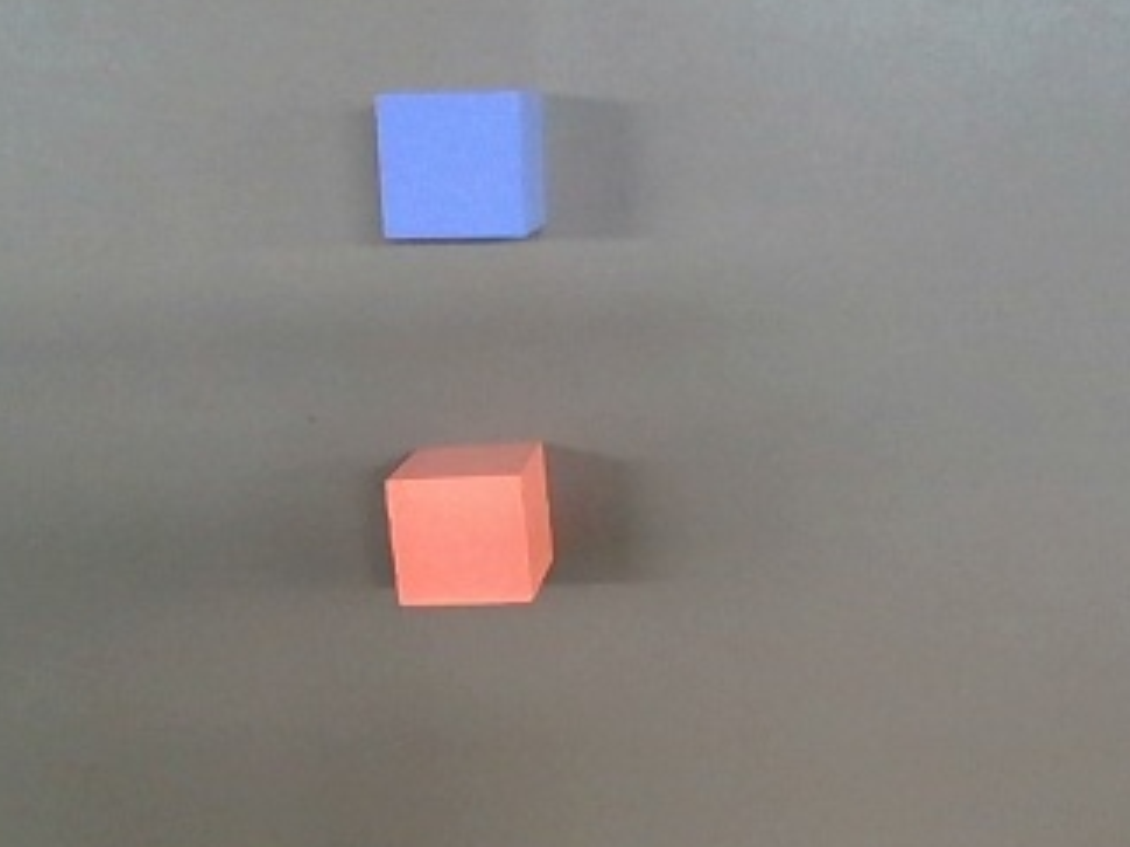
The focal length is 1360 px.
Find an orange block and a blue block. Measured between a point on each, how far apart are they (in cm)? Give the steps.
Orange block: at (467, 505), depth: about 60.2 cm
Blue block: at (460, 155), depth: about 56.4 cm
Offset across the image: about 14.8 cm
Depth offset = 60.2 - 56.4 = 3.8 cm
Total distance = sqrt(offset across the image^2 + depth offset^2) = sqrt(14.8^2 + 3.8^2) = 15.3 cm
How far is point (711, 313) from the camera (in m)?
0.638
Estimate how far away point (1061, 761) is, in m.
0.686
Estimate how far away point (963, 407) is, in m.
0.642
